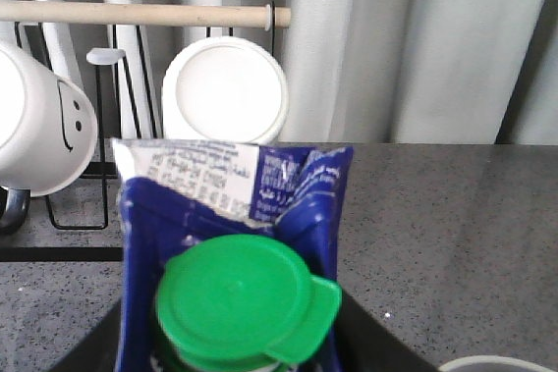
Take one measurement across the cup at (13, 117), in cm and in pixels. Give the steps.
Actual size ≈ 12.3 cm
Endpoints: (13, 45), (13, 231)
Apparent size = 231 - 45 = 186 px
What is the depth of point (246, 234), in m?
0.103
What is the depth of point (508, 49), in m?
0.482
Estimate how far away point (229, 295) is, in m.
0.086
